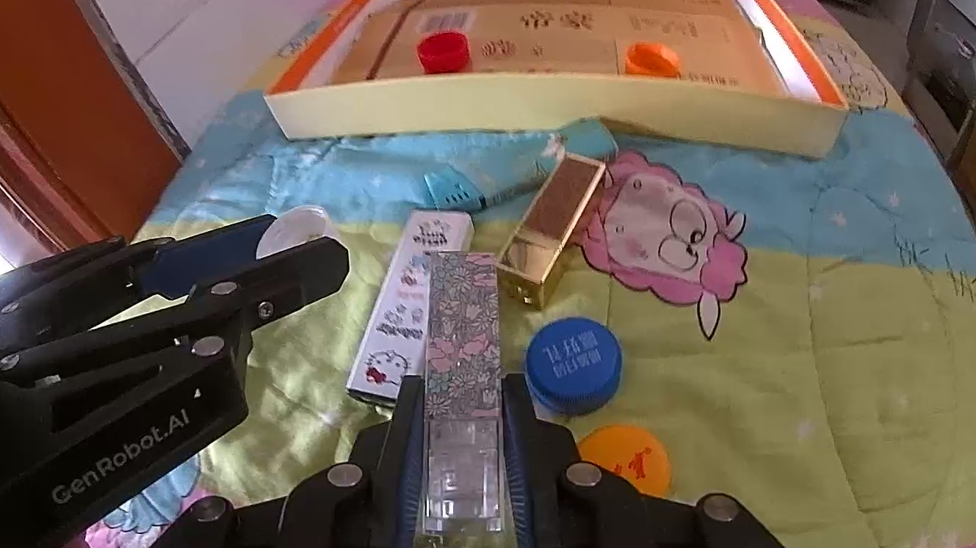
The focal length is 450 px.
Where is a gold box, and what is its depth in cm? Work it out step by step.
Location: (529, 264)
Edge pixels: (524, 213), (571, 237)
Apparent span = √((571 − 524)² + (237 − 213)²) = 53 px
Real span ≈ 1.9 cm
Depth = focal length × real span / apparent span = 450 × 1.9 / 53 = 16.1 cm
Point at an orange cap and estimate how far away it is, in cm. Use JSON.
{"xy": [631, 452], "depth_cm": 11.3}
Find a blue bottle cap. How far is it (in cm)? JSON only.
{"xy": [574, 356], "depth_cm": 13.1}
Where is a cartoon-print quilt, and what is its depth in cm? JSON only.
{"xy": [807, 320], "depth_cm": 13.2}
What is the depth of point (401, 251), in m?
0.17
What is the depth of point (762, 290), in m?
0.14
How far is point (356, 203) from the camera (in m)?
0.20
